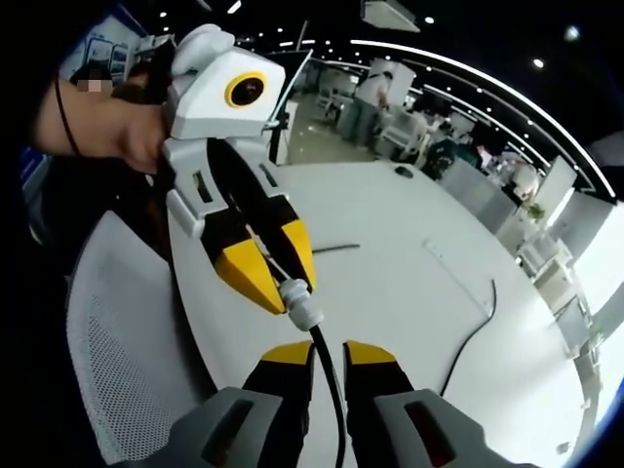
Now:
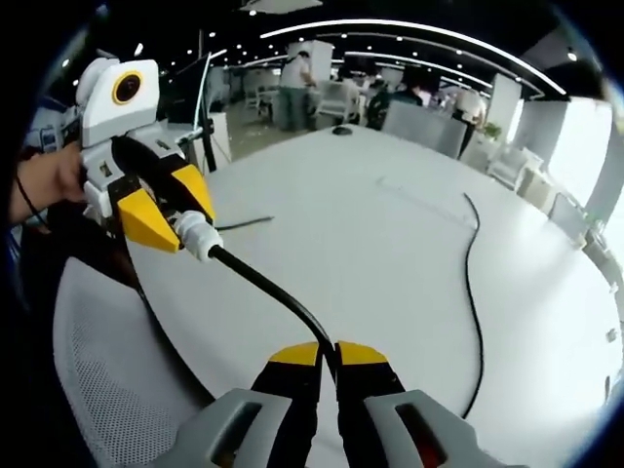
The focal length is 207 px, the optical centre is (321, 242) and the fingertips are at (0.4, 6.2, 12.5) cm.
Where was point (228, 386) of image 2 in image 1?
[225, 383]
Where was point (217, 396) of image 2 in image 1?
[218, 388]
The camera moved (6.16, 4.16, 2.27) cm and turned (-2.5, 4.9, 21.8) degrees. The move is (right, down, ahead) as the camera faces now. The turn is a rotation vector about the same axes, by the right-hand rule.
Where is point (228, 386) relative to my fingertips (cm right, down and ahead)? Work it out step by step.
Same point in image 1: (225, 383)
Lens distortion: too large to triangulate
Depth by eye ≈ 18.2 cm
Right of the camera ≈ -11.0 cm
Down from the camera ≈ 17.1 cm
From the fingertips = (right, down, depth) - fingertips = (-11.0, 17.1, 18.2) - (0.4, 6.2, 12.5) = (-11.4, 10.9, 5.7) cm
Between the fingers? no
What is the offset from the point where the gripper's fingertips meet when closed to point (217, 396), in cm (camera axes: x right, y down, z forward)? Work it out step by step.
Same point in image 1: (218, 388)
Lens distortion: too large to triangulate
Depth by eye ≈ 17.0 cm
Right of the camera ≈ -12.3 cm
Down from the camera ≈ 18.2 cm
From the fingertips = (right, down, depth) - fingertips = (-12.3, 18.2, 17.0) - (0.4, 6.2, 12.5) = (-12.7, 12.0, 4.5) cm
Between the fingers? no
